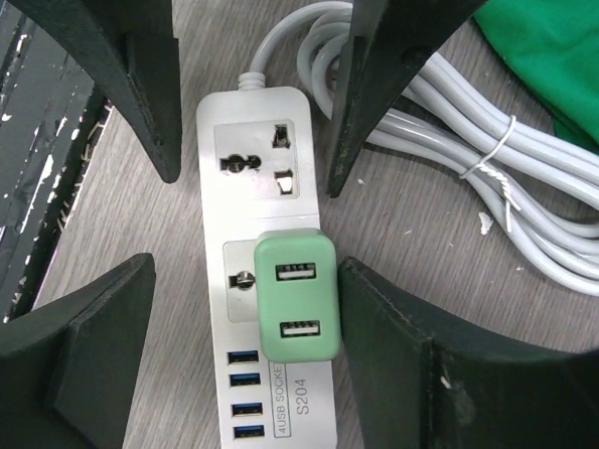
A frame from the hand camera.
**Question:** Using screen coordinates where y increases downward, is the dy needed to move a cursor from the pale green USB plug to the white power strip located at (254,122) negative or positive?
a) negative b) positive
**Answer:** a)

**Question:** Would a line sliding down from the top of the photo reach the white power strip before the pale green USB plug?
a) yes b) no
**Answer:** a)

